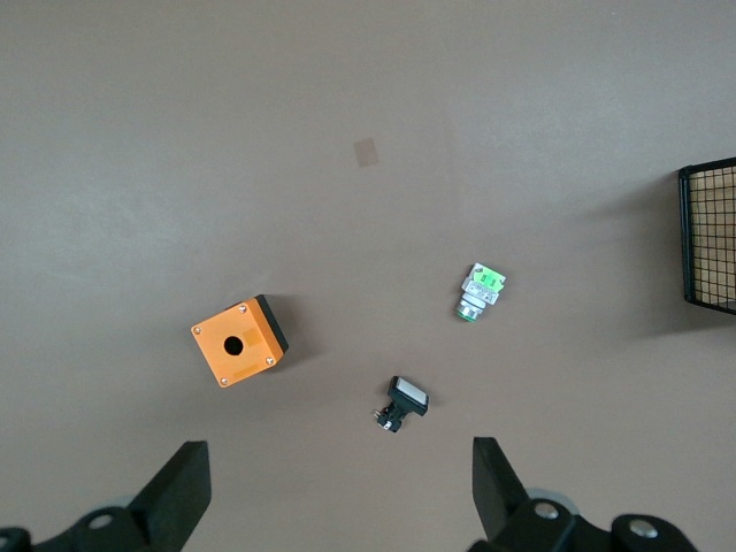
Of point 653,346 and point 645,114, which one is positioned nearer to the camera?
point 645,114

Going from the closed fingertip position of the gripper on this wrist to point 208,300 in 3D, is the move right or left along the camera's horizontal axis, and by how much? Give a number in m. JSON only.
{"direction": "left", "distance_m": 0.190}

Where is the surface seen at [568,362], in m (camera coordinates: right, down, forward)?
(0.238, 0.099, 0.537)

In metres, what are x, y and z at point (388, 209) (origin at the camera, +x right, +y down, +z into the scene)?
(0.019, -0.083, 0.521)

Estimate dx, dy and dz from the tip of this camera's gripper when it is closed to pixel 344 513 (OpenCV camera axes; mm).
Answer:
(-25, 241, 414)

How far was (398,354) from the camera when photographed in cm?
54.5

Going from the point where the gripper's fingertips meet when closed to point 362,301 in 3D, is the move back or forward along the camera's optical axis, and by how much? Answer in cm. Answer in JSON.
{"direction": "forward", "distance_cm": 37.4}

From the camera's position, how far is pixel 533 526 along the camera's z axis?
9.9 cm

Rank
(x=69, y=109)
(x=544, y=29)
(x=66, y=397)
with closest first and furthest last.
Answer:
1. (x=544, y=29)
2. (x=69, y=109)
3. (x=66, y=397)

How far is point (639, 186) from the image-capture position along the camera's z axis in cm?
50.5

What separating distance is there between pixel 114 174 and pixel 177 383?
0.879ft

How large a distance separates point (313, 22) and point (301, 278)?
0.957ft

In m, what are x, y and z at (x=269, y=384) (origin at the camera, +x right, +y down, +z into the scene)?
(-0.128, 0.130, 0.558)

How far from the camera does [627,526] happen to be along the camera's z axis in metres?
0.10

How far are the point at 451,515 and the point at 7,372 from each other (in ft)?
1.98

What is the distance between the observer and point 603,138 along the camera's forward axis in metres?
0.50

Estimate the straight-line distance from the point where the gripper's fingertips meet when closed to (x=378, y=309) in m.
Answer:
0.38

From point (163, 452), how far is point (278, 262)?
0.973 ft

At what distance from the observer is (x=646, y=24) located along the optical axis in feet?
1.58

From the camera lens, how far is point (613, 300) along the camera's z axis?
0.52 metres

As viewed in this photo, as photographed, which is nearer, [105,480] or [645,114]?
[645,114]

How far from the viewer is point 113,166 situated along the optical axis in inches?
20.86

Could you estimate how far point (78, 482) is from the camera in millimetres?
590

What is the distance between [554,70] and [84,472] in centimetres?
76.9

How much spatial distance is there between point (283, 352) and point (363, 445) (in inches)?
6.30

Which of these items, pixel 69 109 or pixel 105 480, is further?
pixel 105 480

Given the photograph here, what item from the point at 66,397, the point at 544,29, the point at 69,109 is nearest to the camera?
the point at 544,29
